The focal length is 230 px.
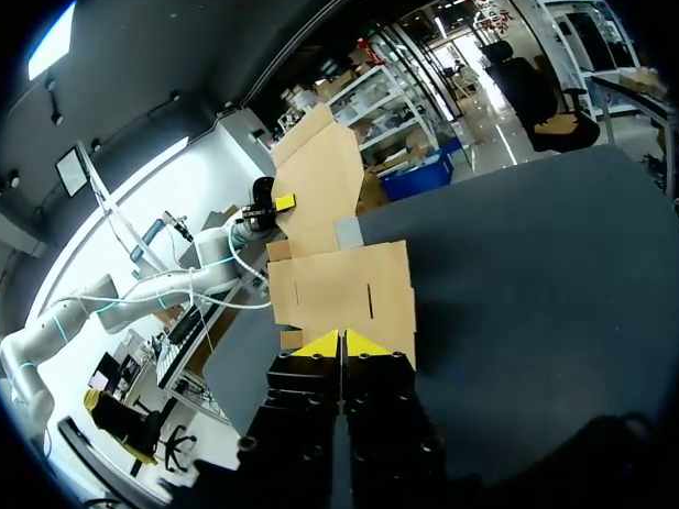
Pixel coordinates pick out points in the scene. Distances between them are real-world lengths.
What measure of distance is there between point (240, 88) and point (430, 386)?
420.3cm

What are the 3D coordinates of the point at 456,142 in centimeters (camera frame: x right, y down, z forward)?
(127.0, -122.2, 208.7)

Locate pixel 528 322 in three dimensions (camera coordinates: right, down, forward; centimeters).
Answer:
(21.1, 7.8, 18.7)

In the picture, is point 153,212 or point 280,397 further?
point 153,212

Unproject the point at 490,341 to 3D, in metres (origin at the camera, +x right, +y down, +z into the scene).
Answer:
(0.170, 0.100, 0.209)

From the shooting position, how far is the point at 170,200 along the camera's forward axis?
262.7 centimetres

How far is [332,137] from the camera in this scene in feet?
0.922

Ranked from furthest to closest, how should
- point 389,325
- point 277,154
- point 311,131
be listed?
point 277,154, point 311,131, point 389,325

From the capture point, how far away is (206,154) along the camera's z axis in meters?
3.073

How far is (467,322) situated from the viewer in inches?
9.80

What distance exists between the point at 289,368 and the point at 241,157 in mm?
4048

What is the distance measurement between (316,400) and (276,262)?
1.250 feet

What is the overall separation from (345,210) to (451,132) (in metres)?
2.617

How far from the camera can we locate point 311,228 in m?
0.354

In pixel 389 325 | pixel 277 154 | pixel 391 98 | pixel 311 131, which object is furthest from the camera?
pixel 391 98

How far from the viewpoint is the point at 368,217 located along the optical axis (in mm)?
699

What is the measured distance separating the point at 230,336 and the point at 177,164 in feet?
11.064

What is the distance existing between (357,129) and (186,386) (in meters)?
3.827

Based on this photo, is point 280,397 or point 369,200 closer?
point 280,397

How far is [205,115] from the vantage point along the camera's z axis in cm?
292.6

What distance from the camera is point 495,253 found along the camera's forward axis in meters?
0.291

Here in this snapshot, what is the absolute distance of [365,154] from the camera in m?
3.140
